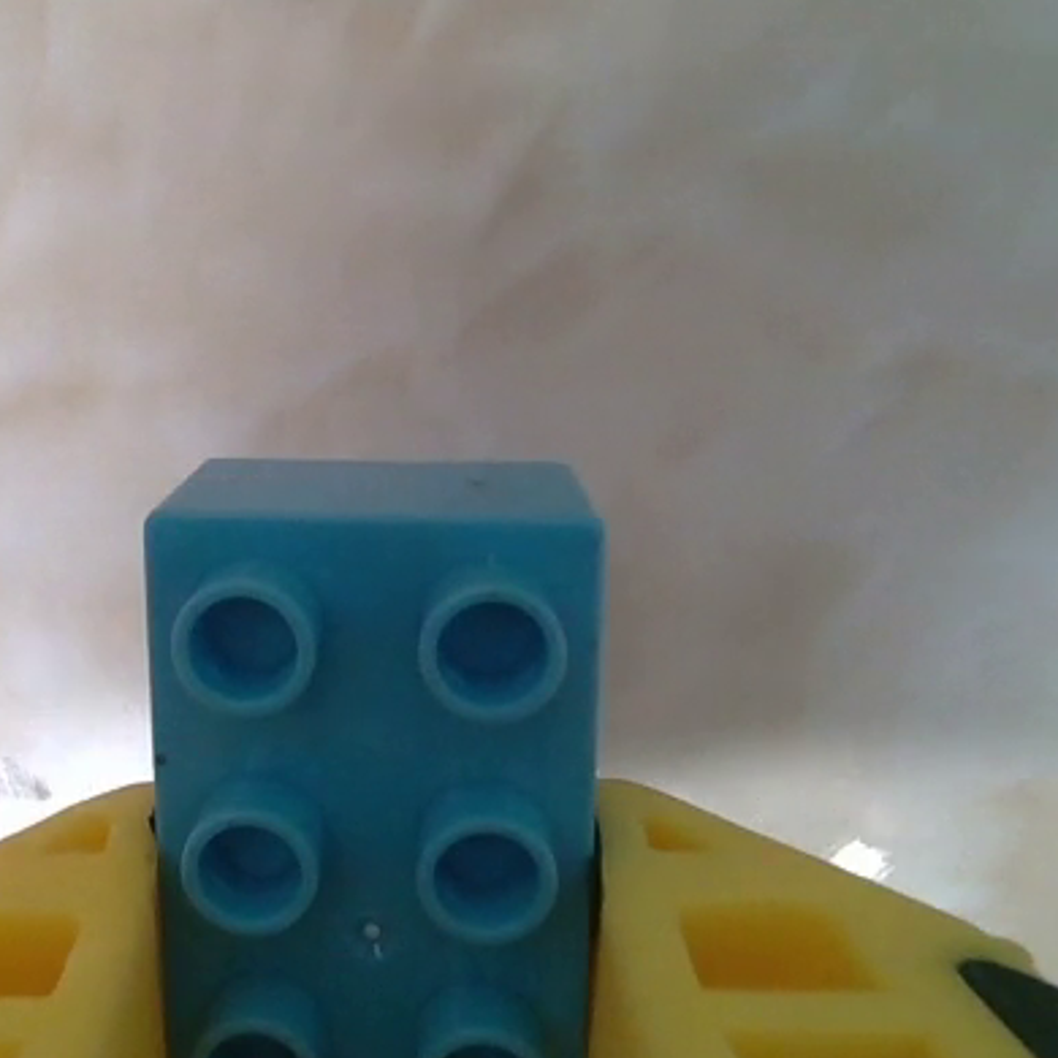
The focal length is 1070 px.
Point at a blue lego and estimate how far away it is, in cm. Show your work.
Pixel: (375, 633)
Edge pixels: (155, 771), (595, 771)
Size in pixels = 595 − 155 = 440 px
Real size ≈ 3.1 cm
Distance = focal length × real size / size in pixels = 1070 × 3.1 / 440 = 7.5 cm
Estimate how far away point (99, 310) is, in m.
0.124
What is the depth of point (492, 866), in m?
0.075
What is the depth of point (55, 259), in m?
0.124
